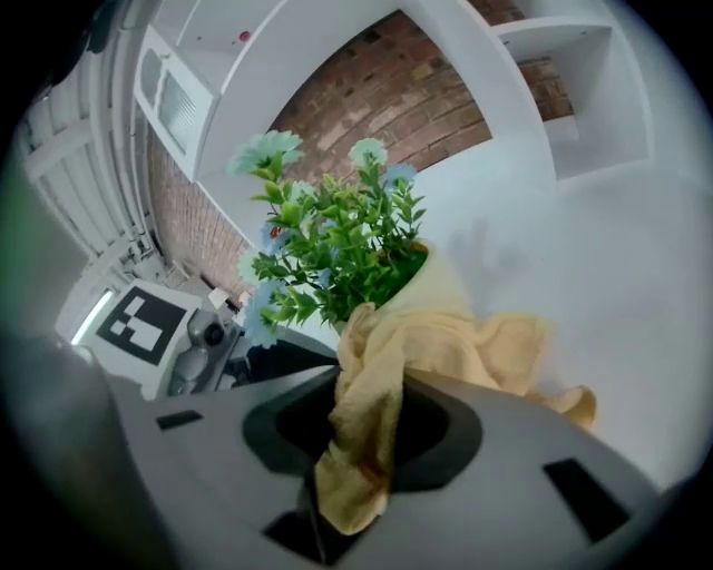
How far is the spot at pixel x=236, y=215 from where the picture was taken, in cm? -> 44.4 cm from the camera.
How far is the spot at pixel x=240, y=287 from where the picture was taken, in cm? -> 154.2 cm from the camera.
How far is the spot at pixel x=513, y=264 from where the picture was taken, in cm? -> 15.1 cm from the camera.
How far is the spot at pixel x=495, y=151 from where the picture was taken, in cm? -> 28.8 cm from the camera.
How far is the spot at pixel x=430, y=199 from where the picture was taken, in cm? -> 39.2 cm from the camera.
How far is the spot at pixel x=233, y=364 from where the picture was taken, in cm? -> 10.5 cm from the camera.
